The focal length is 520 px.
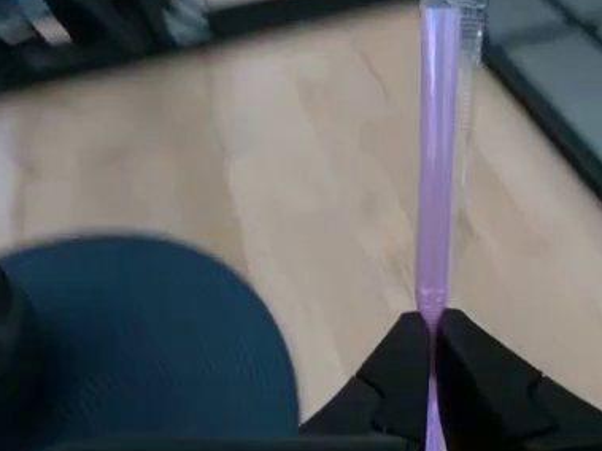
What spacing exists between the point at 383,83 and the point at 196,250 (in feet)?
0.876

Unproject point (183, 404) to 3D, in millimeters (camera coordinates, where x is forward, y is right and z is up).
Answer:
(356, -78, -121)

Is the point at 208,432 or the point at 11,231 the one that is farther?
the point at 11,231

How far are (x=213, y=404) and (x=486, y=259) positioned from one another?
0.740 feet

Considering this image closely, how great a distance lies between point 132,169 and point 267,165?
13.3 centimetres

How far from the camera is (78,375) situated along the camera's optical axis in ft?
1.266

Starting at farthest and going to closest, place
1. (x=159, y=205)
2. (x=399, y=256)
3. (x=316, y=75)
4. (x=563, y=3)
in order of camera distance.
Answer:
(x=563, y=3), (x=316, y=75), (x=159, y=205), (x=399, y=256)

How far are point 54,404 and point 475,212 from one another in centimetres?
34.4

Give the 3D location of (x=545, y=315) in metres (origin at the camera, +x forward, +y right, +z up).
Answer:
(0.346, 0.175, -0.064)

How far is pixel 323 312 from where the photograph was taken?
383 millimetres

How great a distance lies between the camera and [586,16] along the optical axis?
208.3 centimetres

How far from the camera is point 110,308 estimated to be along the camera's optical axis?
1.374ft

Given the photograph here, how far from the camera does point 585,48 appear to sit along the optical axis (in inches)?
77.53

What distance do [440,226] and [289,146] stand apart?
0.423 m

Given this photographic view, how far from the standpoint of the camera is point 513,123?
476 mm

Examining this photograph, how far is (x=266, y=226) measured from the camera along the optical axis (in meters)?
0.448

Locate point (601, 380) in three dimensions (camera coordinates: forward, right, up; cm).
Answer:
(31.0, 19.7, -10.2)

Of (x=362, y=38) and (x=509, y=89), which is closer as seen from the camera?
(x=509, y=89)

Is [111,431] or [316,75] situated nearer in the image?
[111,431]

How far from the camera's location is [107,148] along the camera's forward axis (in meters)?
0.552

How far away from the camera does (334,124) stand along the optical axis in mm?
519

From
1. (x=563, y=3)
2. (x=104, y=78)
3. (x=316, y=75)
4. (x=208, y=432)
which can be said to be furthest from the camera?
(x=563, y=3)

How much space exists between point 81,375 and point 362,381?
365 millimetres
